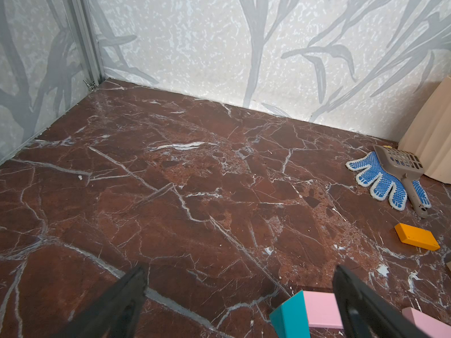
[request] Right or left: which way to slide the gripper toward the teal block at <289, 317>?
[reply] right
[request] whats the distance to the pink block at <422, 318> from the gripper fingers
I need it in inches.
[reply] 11.2
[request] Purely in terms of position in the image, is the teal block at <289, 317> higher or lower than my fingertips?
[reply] lower
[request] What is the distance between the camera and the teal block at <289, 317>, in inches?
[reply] 7.4
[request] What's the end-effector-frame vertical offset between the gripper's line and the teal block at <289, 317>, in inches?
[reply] down 4.7
